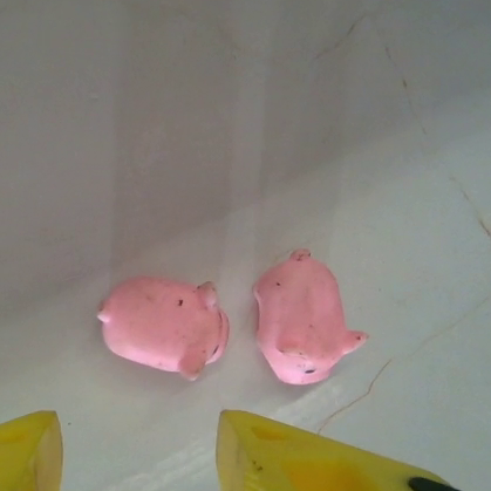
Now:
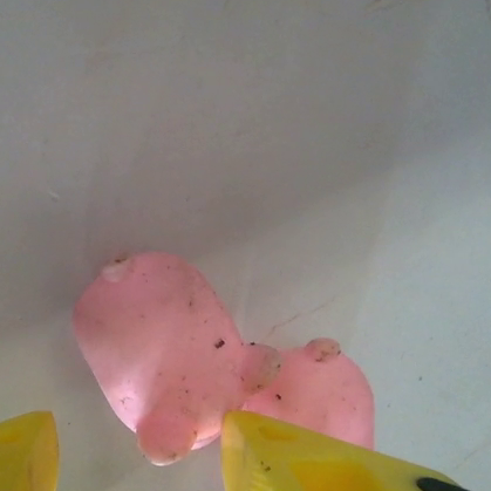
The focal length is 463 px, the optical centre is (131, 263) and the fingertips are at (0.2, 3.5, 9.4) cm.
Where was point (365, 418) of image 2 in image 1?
[332, 291]
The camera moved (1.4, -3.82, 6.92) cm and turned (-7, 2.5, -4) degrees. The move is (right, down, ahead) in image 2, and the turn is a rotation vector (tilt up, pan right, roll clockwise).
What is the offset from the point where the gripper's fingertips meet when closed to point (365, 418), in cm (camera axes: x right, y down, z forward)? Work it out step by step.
Match in image 1: (332, 291)
Lens distortion: small
Without the rotation = (332, 291) rotated by (7, -2.5, 4) degrees = (308, 247)
Parallax in y = 247 - 418 = -171 px
Pixels from centre = 247 - 263 = -16 px
Depth = (focal length × move down - pixels from centre × move ahead) / parallax = (463 × (-3.82) - (-16) × 6.92) / (-171) = (-1768.66 - (-110.72)) / (-171) = -1657.94 / (-171) = 9.7 cm
Right of the camera = (x - centre x) × depth / focal length = (365 - 131) × 9.7 / 463 = 4.9 cm
Down from the camera = (y - centre y) × depth / focal length = (418 - 263) × 9.7 / 463 = 3.2 cm
Offset = (right, down, depth) - fingertips = (4.9, 3.2, 9.7) - (0.2, 3.5, 9.4) = (4.7, -0.3, 0.3) cm
Would closing now pinch that exact spot? maybe
